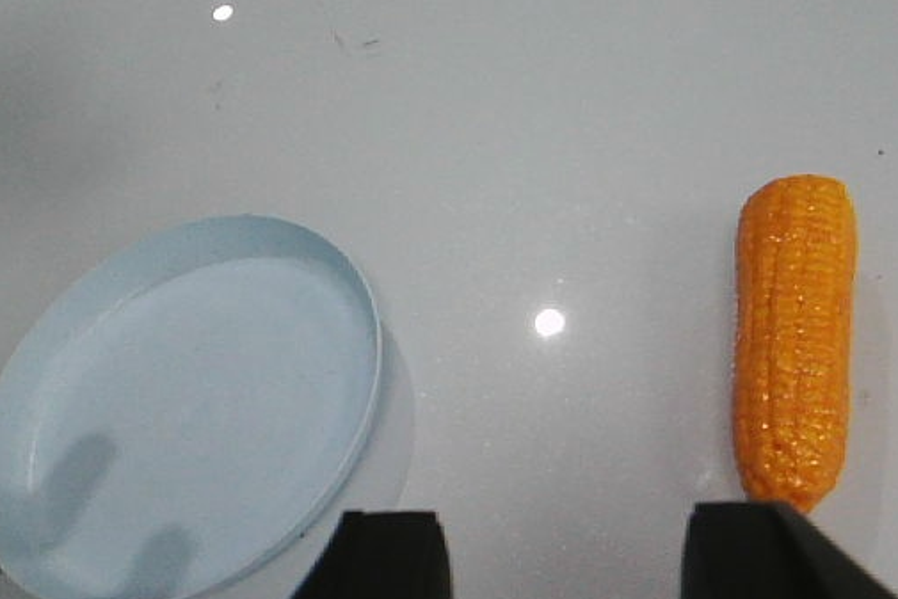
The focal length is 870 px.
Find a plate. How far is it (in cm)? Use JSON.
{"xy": [178, 418], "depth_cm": 38.7}
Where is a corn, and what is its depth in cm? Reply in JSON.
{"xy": [797, 221], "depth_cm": 32.0}
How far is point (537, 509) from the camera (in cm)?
33.3
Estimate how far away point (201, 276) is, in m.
0.425
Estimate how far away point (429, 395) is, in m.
0.367
